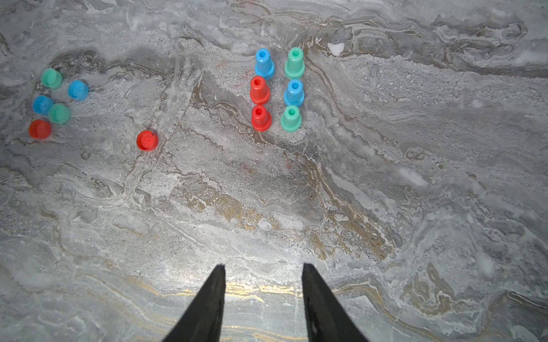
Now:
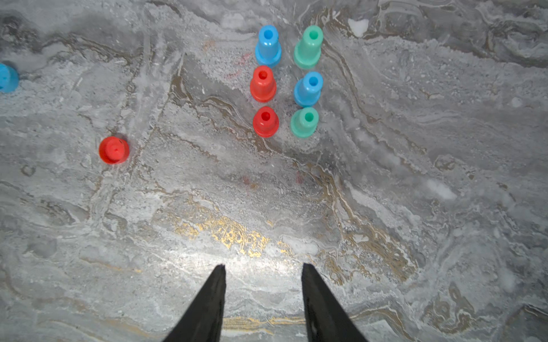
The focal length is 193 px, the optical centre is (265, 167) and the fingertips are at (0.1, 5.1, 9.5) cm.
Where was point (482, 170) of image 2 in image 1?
[451, 161]
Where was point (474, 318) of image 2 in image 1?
[455, 301]
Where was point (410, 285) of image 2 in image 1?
[389, 264]
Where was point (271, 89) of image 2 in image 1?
[265, 94]
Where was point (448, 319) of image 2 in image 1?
[428, 300]
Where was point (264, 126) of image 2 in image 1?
[258, 120]
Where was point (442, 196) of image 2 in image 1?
[414, 182]
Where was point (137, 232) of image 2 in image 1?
[157, 205]
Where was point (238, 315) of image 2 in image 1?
[233, 281]
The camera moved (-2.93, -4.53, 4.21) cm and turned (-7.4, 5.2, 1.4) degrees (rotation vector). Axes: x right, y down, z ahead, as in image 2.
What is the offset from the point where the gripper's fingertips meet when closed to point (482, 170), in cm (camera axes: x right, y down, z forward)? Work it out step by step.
Match in image 1: (451, 161)
Lens distortion: small
With the camera's turn undone = (451, 161) rotated by (7.4, -5.2, -1.4) degrees = (422, 133)
Parallax in x = 422 - 482 = -60 px
Pixels from centre = 422 - 265 = 157 px
Depth = (focal length × move right - pixels from centre × move ahead) / parallax = (193 × (-2.93) - 157 × 4.21) / (-60) = (-565.49 - 660.97) / (-60) = -1226.46 / (-60) = 20.4 cm
Right of the camera ≈ 23.1 cm
Down from the camera ≈ 0.4 cm
Offset = (right, down, depth) - fingertips = (23.1, 0.4, 20.4) - (0.1, 5.1, 9.5) = (23.0, -4.7, 10.9) cm
Would the fingertips close on that exact spot? no
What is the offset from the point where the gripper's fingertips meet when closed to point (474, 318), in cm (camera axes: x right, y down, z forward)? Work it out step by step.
Match in image 1: (455, 301)
Lens distortion: small
With the camera's turn undone = (455, 301) rotated by (7.4, -5.2, -1.4) degrees = (414, 255)
Parallax in y = 255 - 318 = -63 px
Pixels from centre = 255 - 167 = 88 px
Depth = (focal length × move down - pixels from centre × move ahead) / parallax = (193 × (-4.53) - 88 × 4.21) / (-63) = (-874.29 - 370.48) / (-63) = -1244.77 / (-63) = 19.8 cm
Right of the camera ≈ 21.6 cm
Down from the camera ≈ 14.6 cm
Offset = (right, down, depth) - fingertips = (21.6, 14.6, 19.8) - (0.1, 5.1, 9.5) = (21.5, 9.5, 10.3) cm
Would the fingertips close on that exact spot? no
